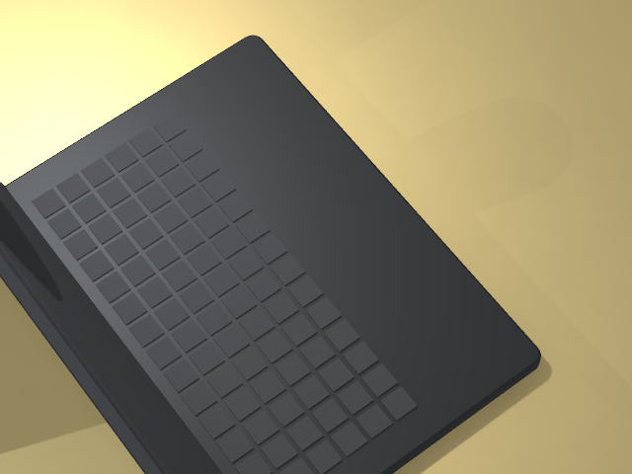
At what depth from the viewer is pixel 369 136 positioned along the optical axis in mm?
1080

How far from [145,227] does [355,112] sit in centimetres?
16.6

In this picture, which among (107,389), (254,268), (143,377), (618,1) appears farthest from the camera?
(618,1)

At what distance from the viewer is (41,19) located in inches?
44.47

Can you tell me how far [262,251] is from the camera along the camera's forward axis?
1026 mm

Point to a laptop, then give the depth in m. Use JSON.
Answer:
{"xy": [251, 284], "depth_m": 1.015}

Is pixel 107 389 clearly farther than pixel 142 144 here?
No

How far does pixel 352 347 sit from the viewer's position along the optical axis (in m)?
0.995

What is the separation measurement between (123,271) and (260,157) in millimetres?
119

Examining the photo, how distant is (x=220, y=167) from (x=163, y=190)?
41 mm

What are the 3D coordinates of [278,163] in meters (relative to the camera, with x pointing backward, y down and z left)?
(-1.057, -0.048, 0.024)

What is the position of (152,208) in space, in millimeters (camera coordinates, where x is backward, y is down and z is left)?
(-1042, -18, 106)

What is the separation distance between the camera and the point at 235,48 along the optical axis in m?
1.100

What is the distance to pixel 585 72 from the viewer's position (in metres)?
1.101

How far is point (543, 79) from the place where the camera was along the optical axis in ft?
3.605

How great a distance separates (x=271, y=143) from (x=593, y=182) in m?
0.214

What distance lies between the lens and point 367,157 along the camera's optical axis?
41.74 inches

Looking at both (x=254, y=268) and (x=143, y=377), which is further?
(x=254, y=268)
